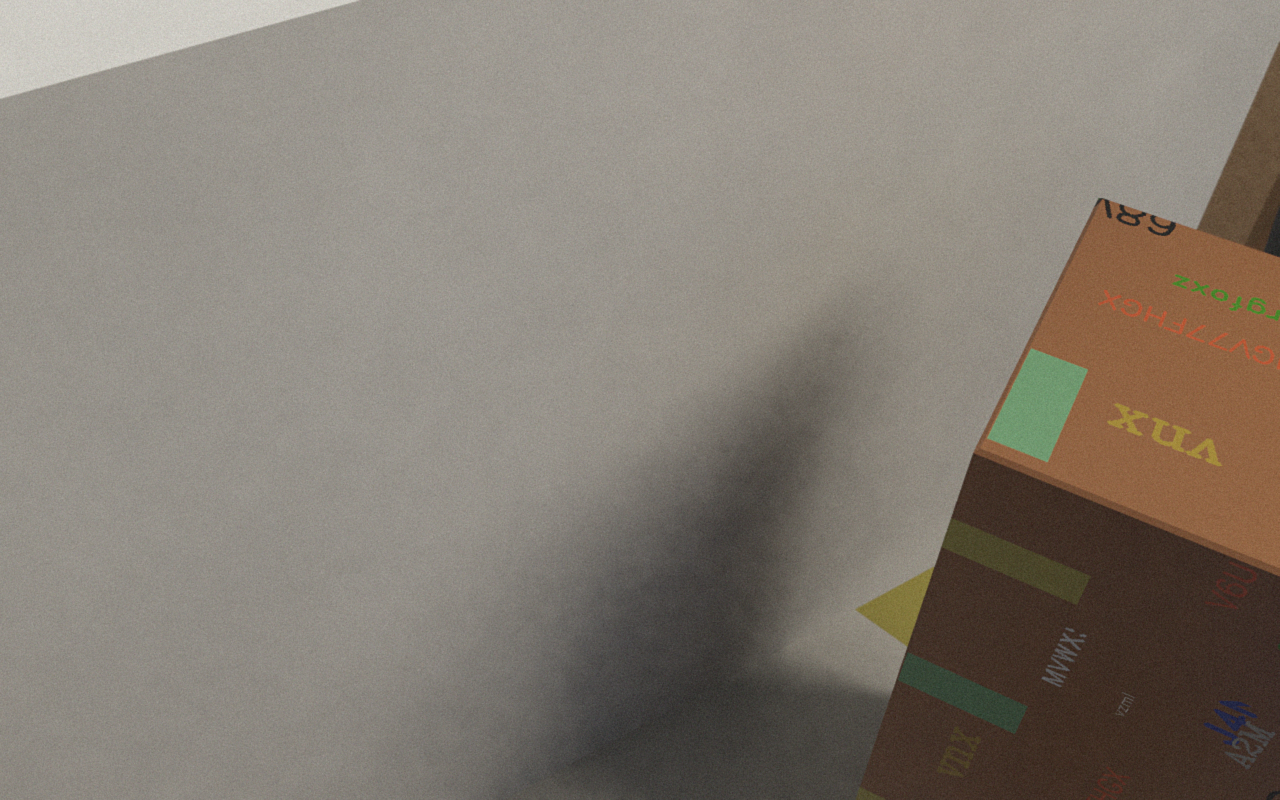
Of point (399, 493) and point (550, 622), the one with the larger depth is point (550, 622).
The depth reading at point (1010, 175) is 31.6 cm.
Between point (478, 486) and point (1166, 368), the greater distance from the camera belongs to point (478, 486).
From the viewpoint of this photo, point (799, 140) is 26.6 cm away.
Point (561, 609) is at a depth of 33.2 cm.
